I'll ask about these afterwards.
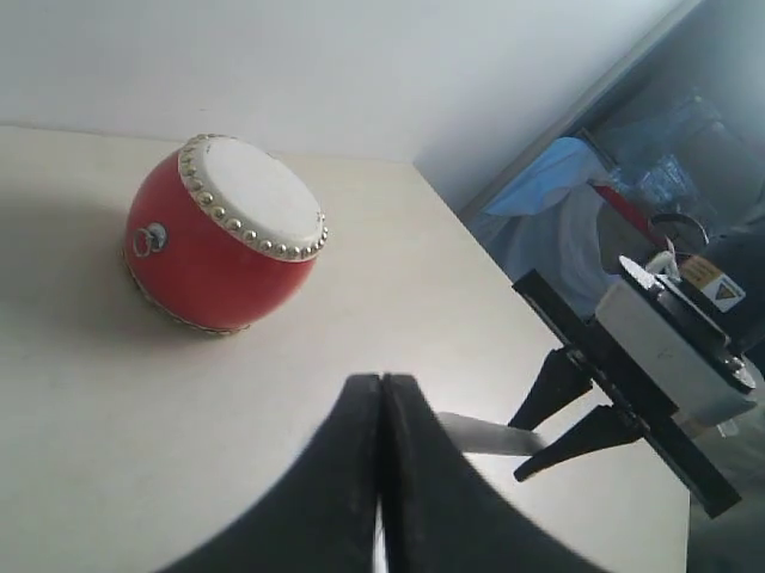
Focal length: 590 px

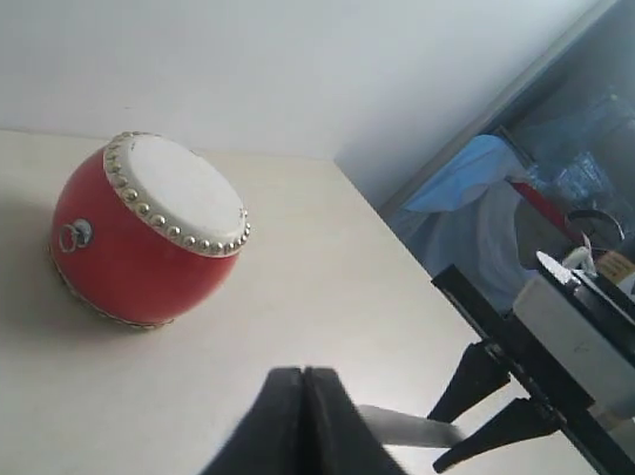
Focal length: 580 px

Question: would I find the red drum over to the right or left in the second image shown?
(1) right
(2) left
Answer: (2)

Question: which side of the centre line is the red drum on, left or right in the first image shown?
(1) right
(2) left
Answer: (2)

